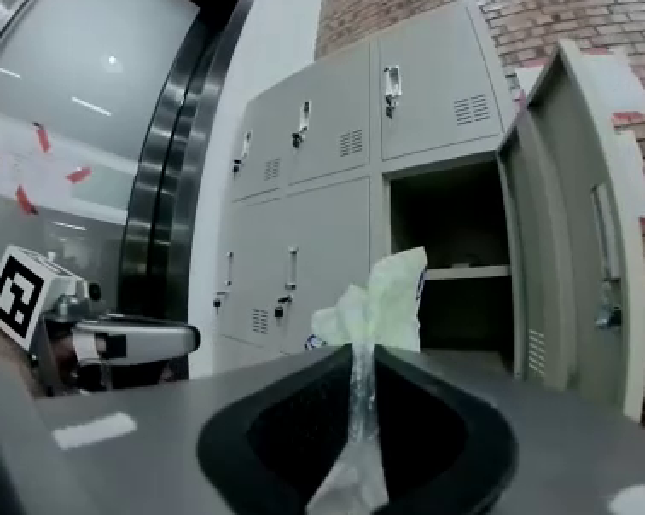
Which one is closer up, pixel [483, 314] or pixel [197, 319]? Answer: pixel [483, 314]
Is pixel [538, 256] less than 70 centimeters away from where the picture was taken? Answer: yes
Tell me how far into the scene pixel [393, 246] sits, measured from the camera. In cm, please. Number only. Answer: 54.6
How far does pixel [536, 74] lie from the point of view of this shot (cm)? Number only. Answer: 58.8
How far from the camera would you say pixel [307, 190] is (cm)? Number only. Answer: 66.5
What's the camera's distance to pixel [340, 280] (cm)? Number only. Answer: 57.3
